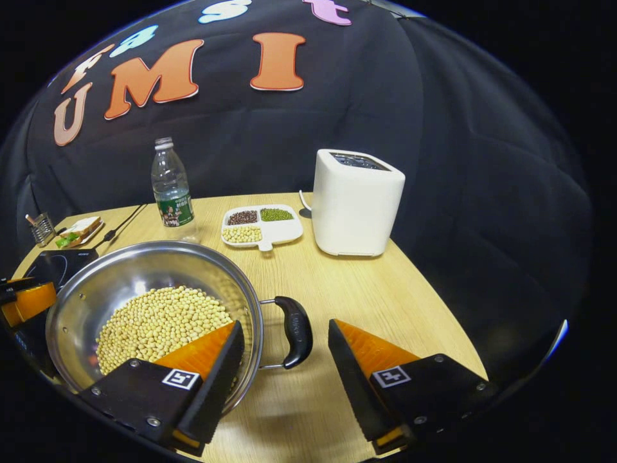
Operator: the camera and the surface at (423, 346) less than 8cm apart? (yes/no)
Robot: no
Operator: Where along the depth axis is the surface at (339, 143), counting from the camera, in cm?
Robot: about 61.0cm
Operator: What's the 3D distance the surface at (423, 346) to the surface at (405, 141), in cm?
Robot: about 69.4cm
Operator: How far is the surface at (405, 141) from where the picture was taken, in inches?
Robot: about 23.7in
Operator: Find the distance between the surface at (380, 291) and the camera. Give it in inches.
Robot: about 10.6in
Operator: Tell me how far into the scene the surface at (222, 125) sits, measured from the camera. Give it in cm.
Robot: about 49.8cm
